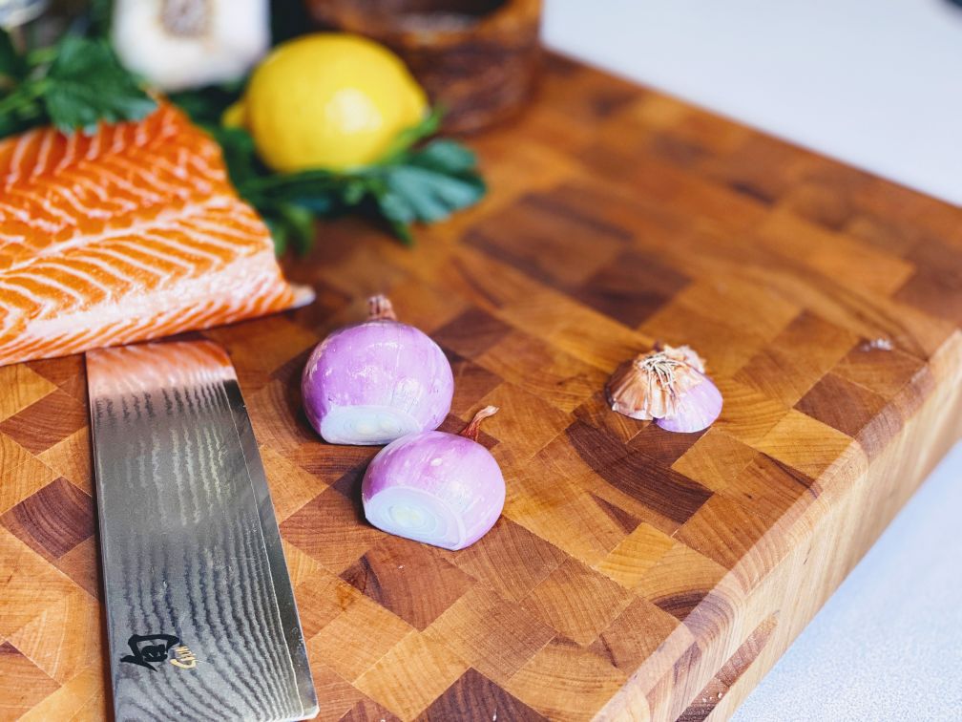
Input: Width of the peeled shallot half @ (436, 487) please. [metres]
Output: Somewhere near 0.044 metres.
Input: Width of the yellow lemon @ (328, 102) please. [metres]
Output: Somewhere near 0.052 metres.
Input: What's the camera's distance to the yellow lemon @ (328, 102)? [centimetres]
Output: Maybe 63.4 centimetres.
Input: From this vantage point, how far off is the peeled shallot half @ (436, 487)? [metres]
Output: 0.517 metres.
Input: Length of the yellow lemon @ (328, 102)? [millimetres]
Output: My estimate is 75 millimetres.
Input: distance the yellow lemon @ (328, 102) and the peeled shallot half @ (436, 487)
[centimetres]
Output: Roughly 18.4 centimetres in a straight line.
